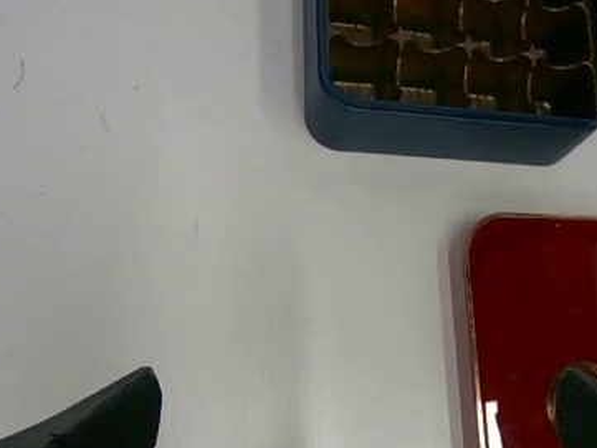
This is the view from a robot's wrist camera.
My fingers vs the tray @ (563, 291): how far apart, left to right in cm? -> 12.8 cm to the right.
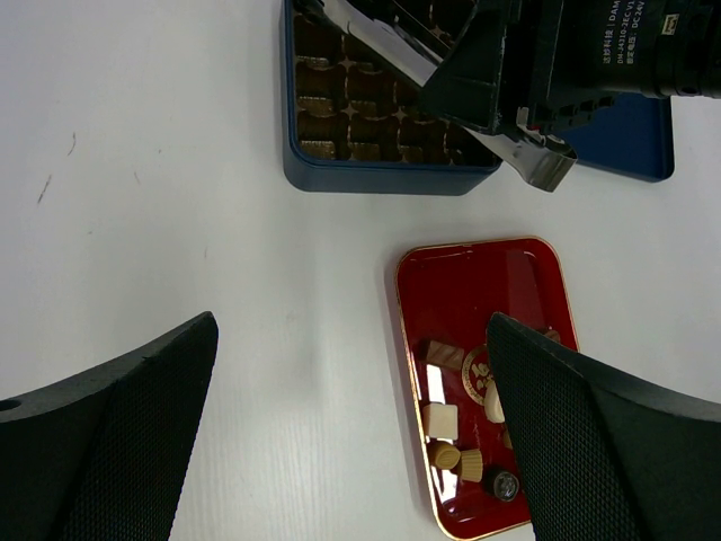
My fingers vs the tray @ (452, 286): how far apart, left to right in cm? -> 8.6 cm to the right.
